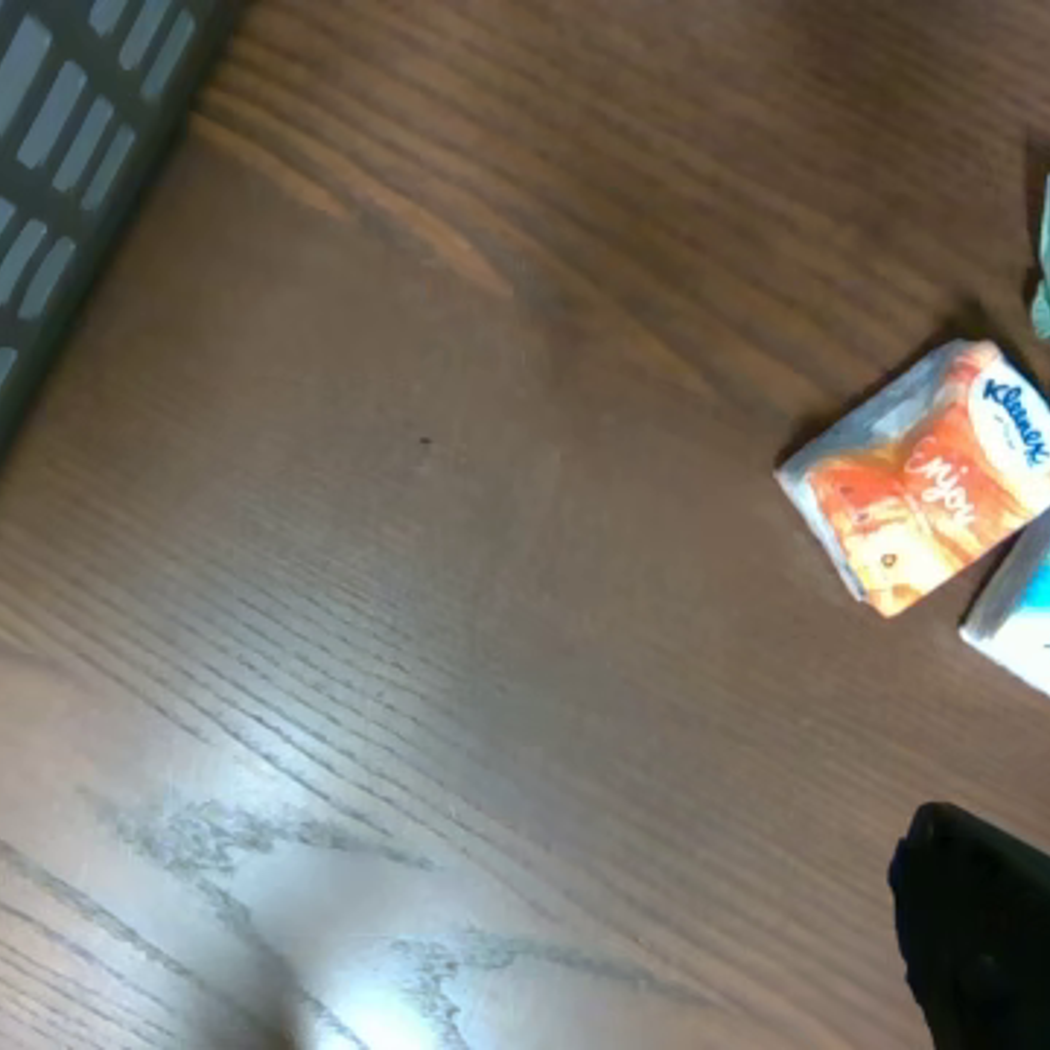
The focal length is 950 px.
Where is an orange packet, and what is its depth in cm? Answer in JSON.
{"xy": [949, 462], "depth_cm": 27.1}
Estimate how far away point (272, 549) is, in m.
0.318
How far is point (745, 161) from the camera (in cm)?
30.6
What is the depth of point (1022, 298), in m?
0.301
